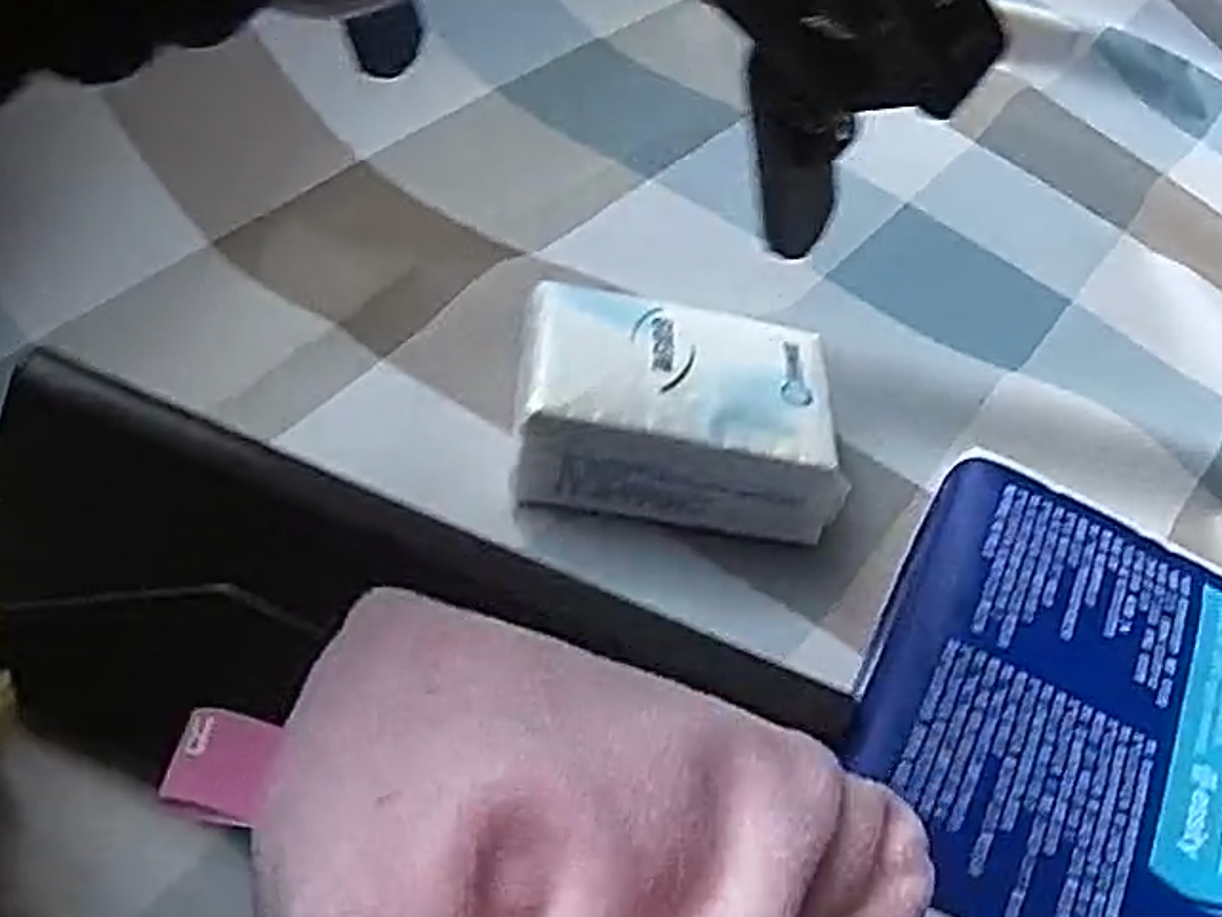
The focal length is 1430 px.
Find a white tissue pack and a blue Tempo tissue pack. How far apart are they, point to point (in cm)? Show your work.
White tissue pack: at (651, 412), depth ≈ 31.2 cm
Blue Tempo tissue pack: at (1116, 738), depth ≈ 23.3 cm
Gap across the image ≈ 10.1 cm
Depth gap = 31.2 - 23.3 = 7.9 cm
Total distance = √(gap across the image² + depth gap²) = √(10.1² + 7.9²) = 12.8 cm
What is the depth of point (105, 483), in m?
0.248
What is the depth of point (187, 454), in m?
0.244
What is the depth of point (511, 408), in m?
0.346
